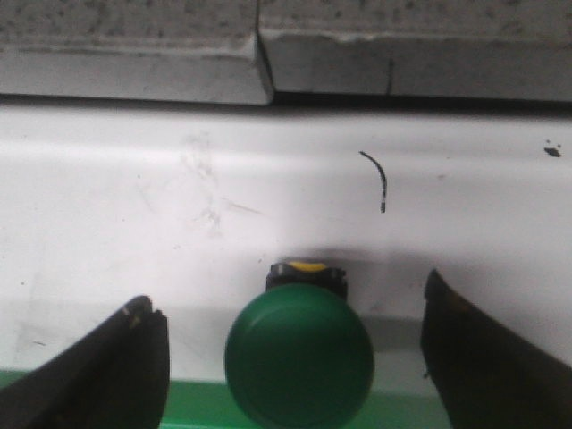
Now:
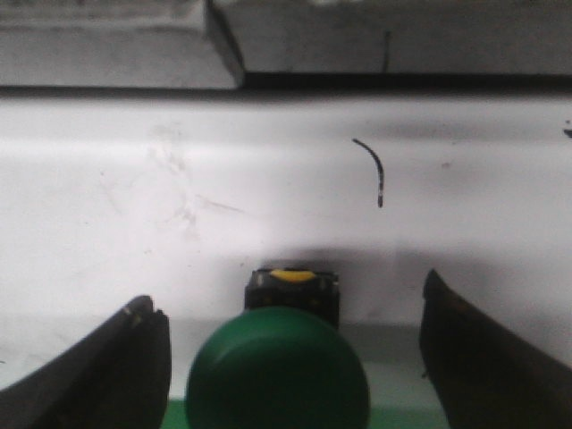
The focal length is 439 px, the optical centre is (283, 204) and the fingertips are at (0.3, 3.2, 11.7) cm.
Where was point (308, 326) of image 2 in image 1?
[324, 300]
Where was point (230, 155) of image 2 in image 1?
[252, 163]
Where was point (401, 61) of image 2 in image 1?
[402, 85]
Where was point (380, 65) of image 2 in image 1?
[385, 89]
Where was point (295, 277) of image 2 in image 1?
[310, 268]
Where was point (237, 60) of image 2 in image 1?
[270, 81]
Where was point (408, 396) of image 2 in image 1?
[406, 383]
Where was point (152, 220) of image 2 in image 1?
[181, 219]
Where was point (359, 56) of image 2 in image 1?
[369, 81]
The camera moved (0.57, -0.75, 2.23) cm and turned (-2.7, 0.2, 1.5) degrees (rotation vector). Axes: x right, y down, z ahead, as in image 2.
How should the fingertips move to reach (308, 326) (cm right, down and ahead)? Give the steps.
Match in image 1: (324, 300)
Lens distortion: small
Corrected for the turn = (324, 300) rotated by (2.7, -0.2, -1.5) degrees = (324, 277)
Parallax in y = 277 - 326 = -49 px
Pixels from centre = 277 - 204 = 73 px
Depth = (focal length × move down - pixels from centre × move ahead) / parallax = (439 × (-0.75) - 73 × 2.23) / (-49) = (-329.25 - 162.79) / (-49) = -492.04 / (-49) = 10.0 cm
Right of the camera = (x - centre x) × depth / focal length = (308 - 283) × 10.0 / 439 = 0.6 cm
Down from the camera = (y - centre y) × depth / focal length = (326 - 204) × 10.0 / 439 = 2.8 cm
Offset = (right, down, depth) - fingertips = (0.6, 2.8, 10.0) - (0.3, 3.2, 11.7) = (0.3, -0.4, -1.7) cm
If I closed now, would that point be between the fingertips? yes
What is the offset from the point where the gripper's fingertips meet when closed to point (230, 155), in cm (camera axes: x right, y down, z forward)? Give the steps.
Match in image 1: (252, 163)
Lens distortion: small
Corrected for the turn = (252, 163) rotated by (2.7, -0.2, -1.5) degrees = (249, 143)
Parallax in x = 249 - 230 = 19 px
Pixels from centre = 249 - 283 = -34 px
Depth = (focal length × move right - pixels from centre × move ahead) / parallax = (439 × 0.57 - (-34) × 2.23) / 19 = (250.23 - (-75.82)) / 19 = 326.05 / 19 = 17.2 cm
Right of the camera = (x - centre x) × depth / focal length = (230 - 283) × 17.2 / 439 = -2.1 cm
Down from the camera = (y - centre y) × depth / focal length = (155 - 204) × 17.2 / 439 = -1.9 cm
Offset = (right, down, depth) - fingertips = (-2.1, -1.9, 17.2) - (0.3, 3.2, 11.7) = (-2.4, -5.1, 5.5) cm
If I closed now, would that point be between the fingertips? no
